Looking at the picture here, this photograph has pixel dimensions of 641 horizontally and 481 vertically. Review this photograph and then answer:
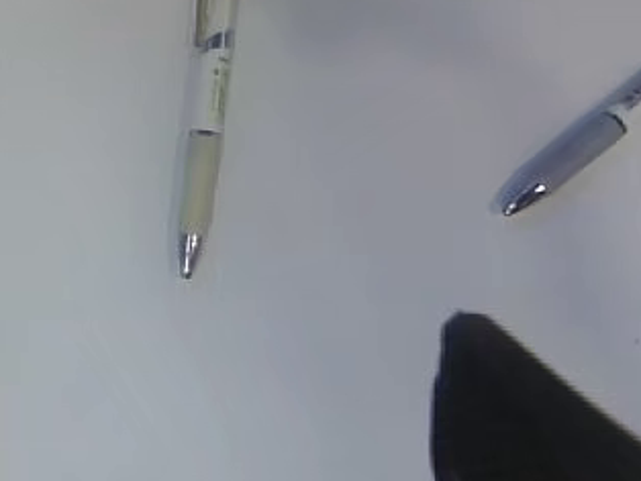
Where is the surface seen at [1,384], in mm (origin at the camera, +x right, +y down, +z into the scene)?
(-115, 52, 359)

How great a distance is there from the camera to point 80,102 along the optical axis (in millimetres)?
372

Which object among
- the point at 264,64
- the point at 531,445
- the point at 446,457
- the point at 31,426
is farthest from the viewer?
the point at 264,64

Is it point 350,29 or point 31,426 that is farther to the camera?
point 350,29

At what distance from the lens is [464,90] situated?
39.2 cm

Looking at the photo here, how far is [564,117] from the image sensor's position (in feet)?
1.299

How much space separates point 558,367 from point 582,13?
0.136 m

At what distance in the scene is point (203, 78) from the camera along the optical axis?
0.371m

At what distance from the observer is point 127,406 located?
1.194ft

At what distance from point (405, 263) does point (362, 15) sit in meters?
0.097

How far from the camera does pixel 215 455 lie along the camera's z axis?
1.203 ft

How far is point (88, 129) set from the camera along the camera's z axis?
37.1 cm

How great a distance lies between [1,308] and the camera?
361mm

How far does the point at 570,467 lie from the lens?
0.296 feet

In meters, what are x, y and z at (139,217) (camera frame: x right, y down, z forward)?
(-0.067, -0.008, 0.371)

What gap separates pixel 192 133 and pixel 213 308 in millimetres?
65

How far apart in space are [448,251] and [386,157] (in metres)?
0.041

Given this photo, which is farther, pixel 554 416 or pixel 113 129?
pixel 113 129

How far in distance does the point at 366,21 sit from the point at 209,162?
0.085 meters

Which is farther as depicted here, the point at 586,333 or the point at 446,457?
the point at 586,333

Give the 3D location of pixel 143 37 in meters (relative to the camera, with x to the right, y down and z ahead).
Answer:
(-0.068, -0.078, 0.377)

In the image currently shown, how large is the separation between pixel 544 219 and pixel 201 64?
141mm

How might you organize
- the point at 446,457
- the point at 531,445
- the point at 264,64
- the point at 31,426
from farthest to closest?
the point at 264,64 > the point at 31,426 > the point at 446,457 > the point at 531,445
